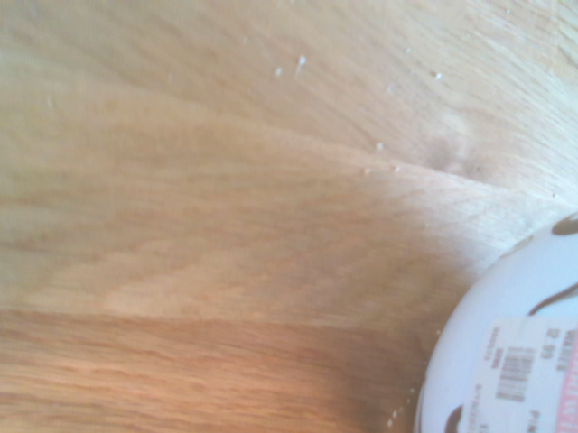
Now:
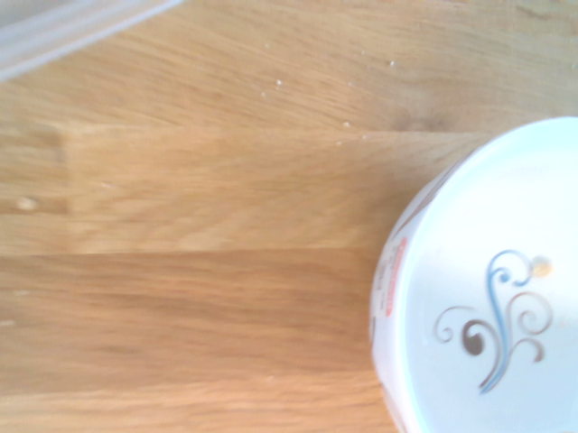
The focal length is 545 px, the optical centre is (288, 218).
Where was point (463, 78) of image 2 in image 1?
[505, 118]
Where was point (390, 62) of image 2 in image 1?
[436, 74]
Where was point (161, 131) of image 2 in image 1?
[107, 90]
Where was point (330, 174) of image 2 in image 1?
[351, 215]
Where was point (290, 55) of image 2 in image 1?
[321, 24]
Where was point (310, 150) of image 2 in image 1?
[329, 173]
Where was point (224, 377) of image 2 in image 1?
out of view
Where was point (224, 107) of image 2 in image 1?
[218, 77]
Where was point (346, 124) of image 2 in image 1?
[379, 145]
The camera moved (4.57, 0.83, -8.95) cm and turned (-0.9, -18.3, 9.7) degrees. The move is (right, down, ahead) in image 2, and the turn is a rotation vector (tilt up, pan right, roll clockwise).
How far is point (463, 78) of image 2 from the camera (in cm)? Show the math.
Match in image 1: (505, 118)
Lens distortion: small
With the camera's turn undone = (505, 118) rotated by (0.9, 18.3, -9.7) degrees = (718, 28)
Disparity in x = 718 - 463 = 255 px
Pixels from centre = 718 - 288 = 430 px
Depth = (focal length * move right - pixels from centre * move ahead) / disparity = (545 * 4.57 - 430 * (-8.95)) / 255 = (2490.65 - (-3848.5)) / 255 = 6339.15 / 255 = 24.9 cm
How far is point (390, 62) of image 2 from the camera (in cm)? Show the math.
Match in image 1: (436, 74)
Lens distortion: small
With the camera's turn undone = (436, 74) rotated by (0.9, 18.3, -9.7) degrees = (615, 0)
Disparity in x = 615 - 390 = 225 px
Pixels from centre = 615 - 288 = 327 px
Depth = (focal length * move right - pixels from centre * move ahead) / disparity = (545 * 4.57 - 327 * (-8.95)) / 225 = (2490.65 - (-2926.65)) / 225 = 5417.3 / 225 = 24.1 cm
